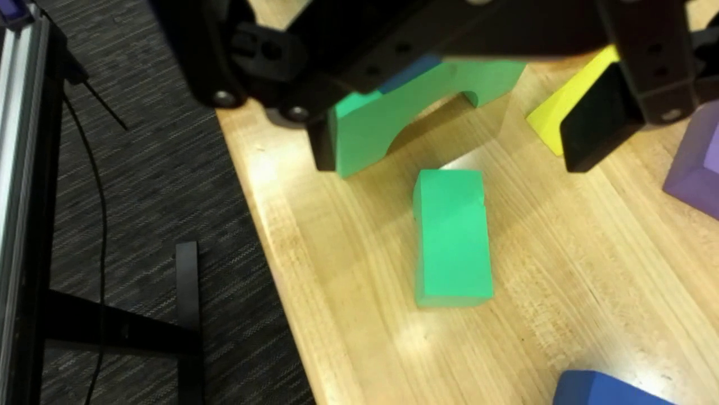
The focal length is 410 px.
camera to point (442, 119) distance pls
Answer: Maybe 31.3 centimetres.
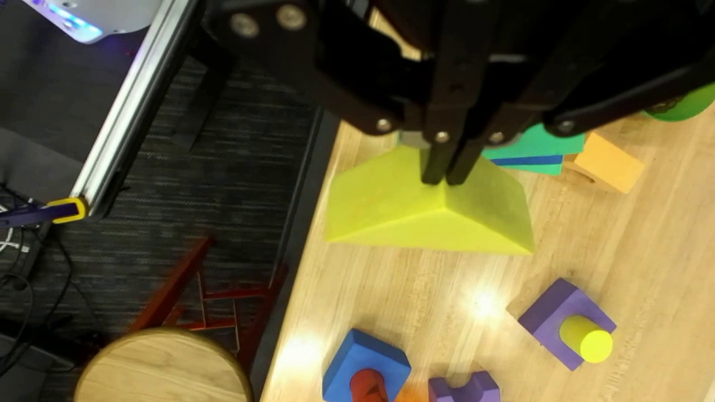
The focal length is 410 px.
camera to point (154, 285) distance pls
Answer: Maybe 136.1 centimetres.
